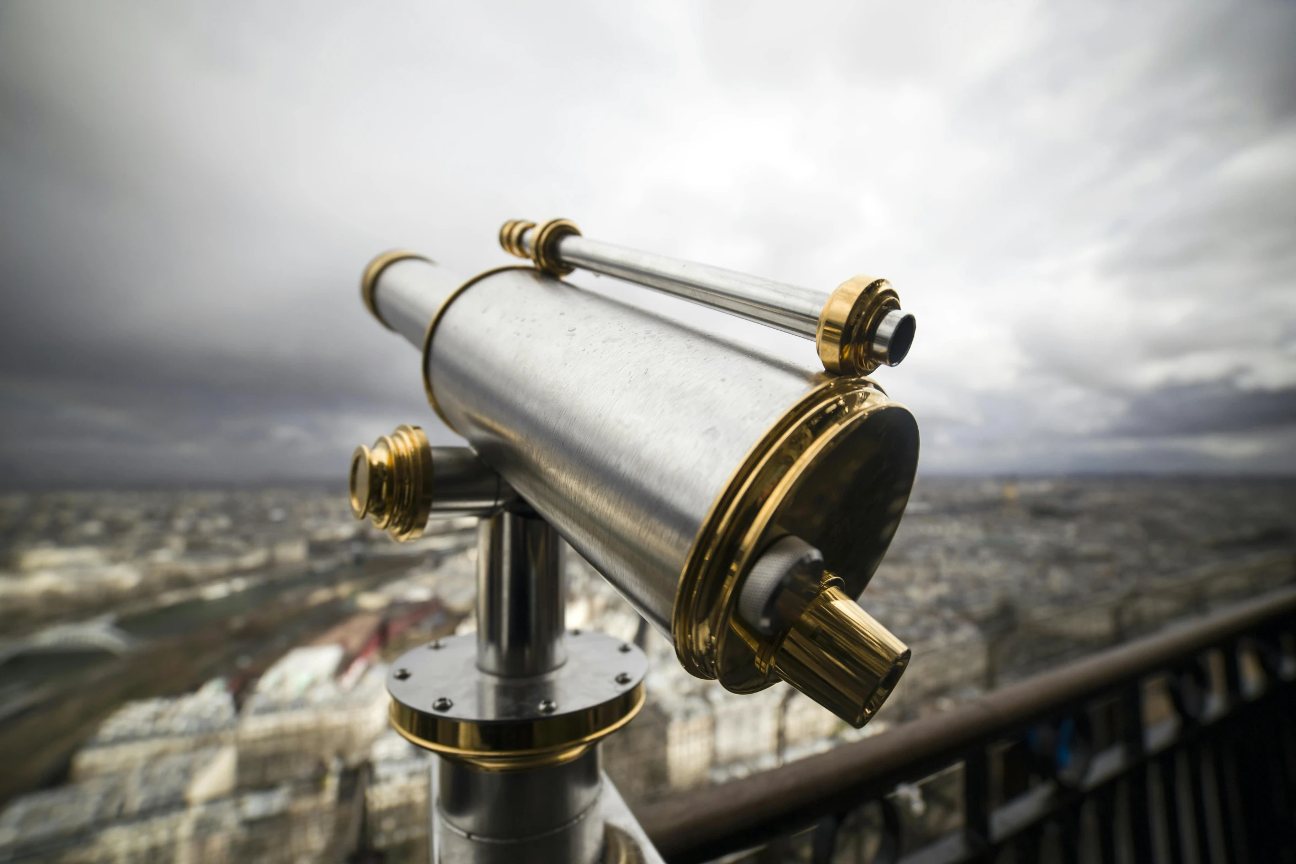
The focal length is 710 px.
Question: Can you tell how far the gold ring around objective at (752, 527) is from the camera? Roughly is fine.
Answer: 40 centimeters

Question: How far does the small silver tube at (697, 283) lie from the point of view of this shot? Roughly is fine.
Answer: 60 centimeters

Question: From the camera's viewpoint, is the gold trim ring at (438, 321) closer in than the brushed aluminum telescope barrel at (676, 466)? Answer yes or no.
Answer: no

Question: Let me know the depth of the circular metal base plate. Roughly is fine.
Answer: 62 centimeters

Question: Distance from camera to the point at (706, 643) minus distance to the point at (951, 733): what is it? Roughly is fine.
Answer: -68 centimeters

